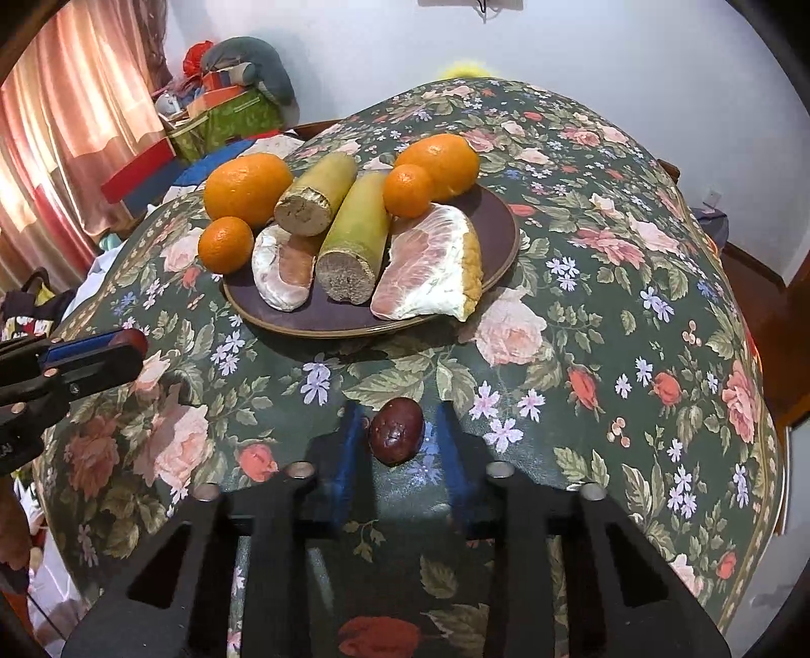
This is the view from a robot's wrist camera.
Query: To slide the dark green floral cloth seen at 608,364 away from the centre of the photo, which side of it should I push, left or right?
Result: Left.
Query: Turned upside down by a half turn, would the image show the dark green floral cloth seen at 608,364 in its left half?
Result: Yes.
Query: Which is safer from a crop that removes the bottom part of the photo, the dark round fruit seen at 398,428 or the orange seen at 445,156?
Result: The orange.
